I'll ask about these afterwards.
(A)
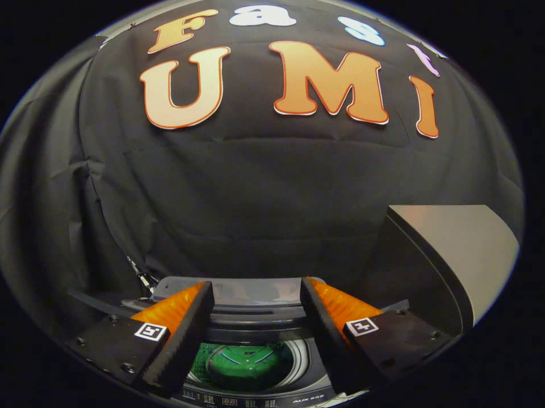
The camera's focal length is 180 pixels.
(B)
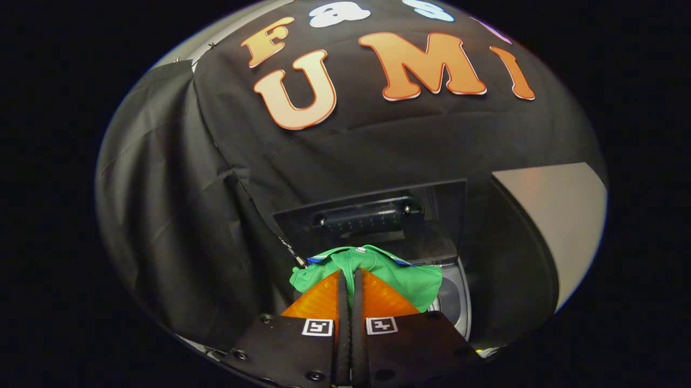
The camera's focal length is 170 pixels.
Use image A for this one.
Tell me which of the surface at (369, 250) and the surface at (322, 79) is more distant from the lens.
The surface at (369, 250)
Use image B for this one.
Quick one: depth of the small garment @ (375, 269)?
13.5 centimeters
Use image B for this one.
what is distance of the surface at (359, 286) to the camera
10.2 centimeters
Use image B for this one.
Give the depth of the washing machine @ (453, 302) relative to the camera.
27.4 centimeters
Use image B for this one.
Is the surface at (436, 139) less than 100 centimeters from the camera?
Yes
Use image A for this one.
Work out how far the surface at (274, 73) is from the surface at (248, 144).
26.8 centimeters
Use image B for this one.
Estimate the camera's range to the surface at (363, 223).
29.0 centimeters
